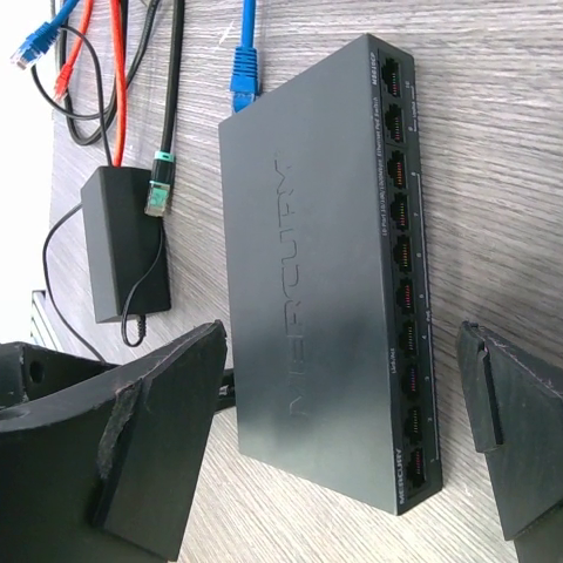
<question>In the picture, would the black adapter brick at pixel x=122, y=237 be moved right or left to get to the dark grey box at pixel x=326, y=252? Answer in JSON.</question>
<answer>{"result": "right"}</answer>
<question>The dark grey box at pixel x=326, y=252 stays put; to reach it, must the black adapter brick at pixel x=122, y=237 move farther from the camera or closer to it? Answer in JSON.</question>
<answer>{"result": "closer"}</answer>
